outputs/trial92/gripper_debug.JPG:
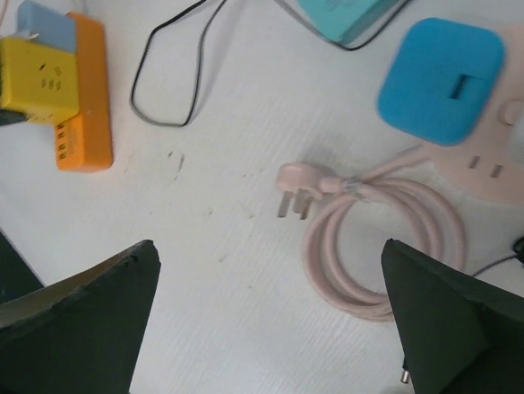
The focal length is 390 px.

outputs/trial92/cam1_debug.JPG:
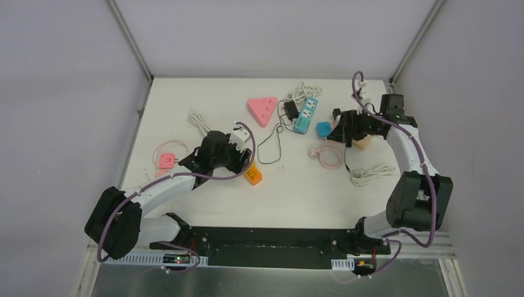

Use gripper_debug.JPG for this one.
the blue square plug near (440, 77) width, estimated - 5.6 cm
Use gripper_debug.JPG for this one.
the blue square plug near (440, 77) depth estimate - 21.7 cm
